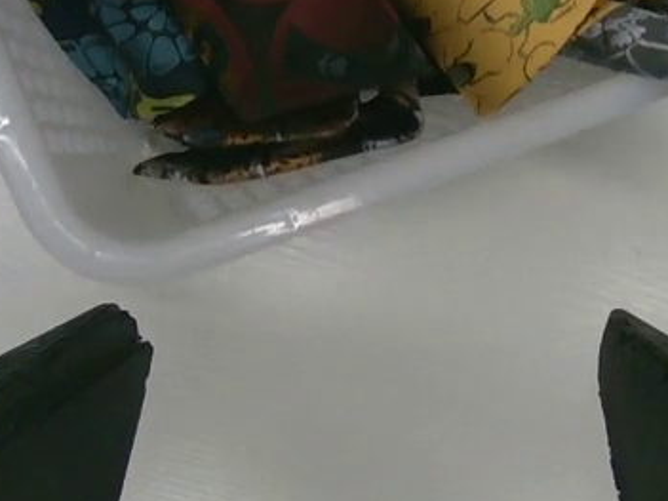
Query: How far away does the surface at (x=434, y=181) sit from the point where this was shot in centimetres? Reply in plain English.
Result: The surface at (x=434, y=181) sits 28.1cm from the camera.
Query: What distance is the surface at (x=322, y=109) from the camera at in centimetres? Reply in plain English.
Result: The z-distance from the camera to the surface at (x=322, y=109) is 28.9cm.
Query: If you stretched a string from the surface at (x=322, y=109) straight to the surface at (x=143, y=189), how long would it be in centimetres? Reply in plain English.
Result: The estimated distance from the surface at (x=143, y=189) to the surface at (x=322, y=109) is 7.7cm.
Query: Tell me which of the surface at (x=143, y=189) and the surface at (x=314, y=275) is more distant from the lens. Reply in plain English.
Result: Ranking the surface at (x=143, y=189) and the surface at (x=314, y=275) by depth, the farther comes out as the surface at (x=314, y=275).
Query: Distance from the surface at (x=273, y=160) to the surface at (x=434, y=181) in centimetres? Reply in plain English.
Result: Going straight from the surface at (x=434, y=181) to the surface at (x=273, y=160) covers 6.0cm.
